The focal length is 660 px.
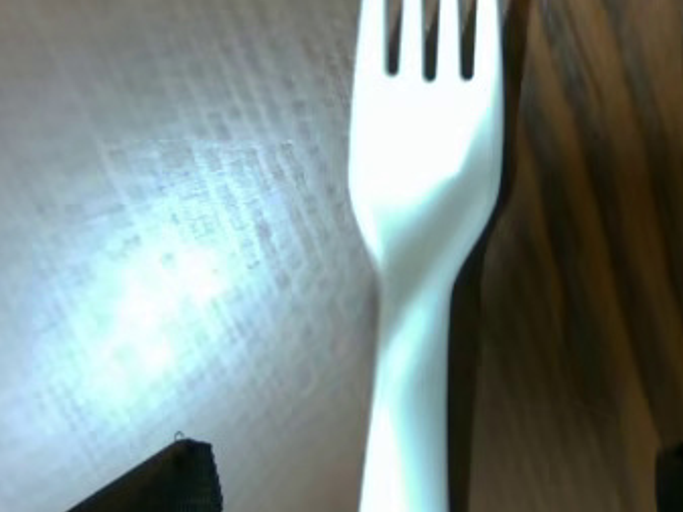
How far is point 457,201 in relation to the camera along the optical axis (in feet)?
0.37

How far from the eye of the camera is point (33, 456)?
15.8 centimetres

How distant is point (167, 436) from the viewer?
14.9cm

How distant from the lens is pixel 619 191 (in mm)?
112

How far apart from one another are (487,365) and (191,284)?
0.200 ft

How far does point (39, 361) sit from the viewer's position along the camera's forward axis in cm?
15.0

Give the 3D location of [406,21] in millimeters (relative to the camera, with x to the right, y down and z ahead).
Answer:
(11, -40, 110)

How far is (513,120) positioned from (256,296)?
60 millimetres

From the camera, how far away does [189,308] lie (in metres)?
0.14

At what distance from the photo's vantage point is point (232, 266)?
0.13 m

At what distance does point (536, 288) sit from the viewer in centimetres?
12.1

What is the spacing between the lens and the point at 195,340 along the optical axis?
14.0 cm

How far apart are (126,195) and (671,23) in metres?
0.10

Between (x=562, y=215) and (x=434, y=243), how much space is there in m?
0.02

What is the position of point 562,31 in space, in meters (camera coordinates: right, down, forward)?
(0.038, -0.038, 0.108)

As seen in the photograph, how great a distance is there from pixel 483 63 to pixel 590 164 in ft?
0.09

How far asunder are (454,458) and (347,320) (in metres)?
0.04

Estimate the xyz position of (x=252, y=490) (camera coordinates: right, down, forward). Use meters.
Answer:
(-0.019, 0.052, 0.149)

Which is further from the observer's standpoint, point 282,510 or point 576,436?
point 282,510

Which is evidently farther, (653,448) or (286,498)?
(286,498)
